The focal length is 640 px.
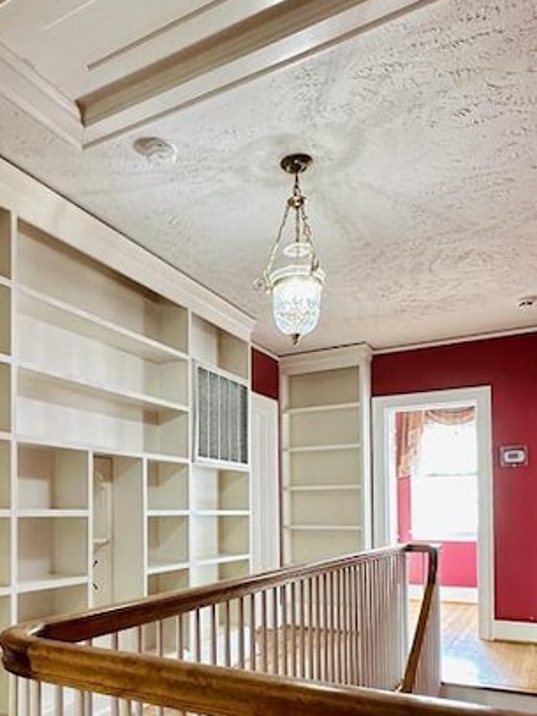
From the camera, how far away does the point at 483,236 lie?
4.09 metres

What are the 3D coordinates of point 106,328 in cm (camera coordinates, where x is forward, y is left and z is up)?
(370, 94, 15)

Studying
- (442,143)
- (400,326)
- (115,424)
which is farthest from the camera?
(400,326)

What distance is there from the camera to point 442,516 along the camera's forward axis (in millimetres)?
8651

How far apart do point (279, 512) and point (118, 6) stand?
4.80 meters

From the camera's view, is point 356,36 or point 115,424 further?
point 115,424

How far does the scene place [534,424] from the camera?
5813 millimetres

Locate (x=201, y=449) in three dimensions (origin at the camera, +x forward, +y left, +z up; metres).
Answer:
(4.48, 0.48, -0.67)

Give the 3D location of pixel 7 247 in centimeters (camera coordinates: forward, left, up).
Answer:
(304, 123, 49)

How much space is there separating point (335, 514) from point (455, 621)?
1874 mm

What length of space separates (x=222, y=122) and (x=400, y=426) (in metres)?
6.73

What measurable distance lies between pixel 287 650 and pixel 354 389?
13.8 feet

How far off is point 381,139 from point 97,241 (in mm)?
1551

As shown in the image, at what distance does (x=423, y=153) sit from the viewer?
316cm

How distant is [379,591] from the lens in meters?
3.48

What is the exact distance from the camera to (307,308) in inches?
116

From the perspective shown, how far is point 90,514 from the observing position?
3.25m

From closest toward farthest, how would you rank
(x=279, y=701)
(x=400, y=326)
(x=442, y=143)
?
(x=279, y=701), (x=442, y=143), (x=400, y=326)

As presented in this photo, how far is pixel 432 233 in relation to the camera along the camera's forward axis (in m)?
4.00

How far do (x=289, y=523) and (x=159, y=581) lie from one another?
248 cm

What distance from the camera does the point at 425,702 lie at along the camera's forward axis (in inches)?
30.7

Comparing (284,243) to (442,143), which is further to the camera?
(284,243)

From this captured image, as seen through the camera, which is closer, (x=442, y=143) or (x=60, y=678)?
(x=60, y=678)
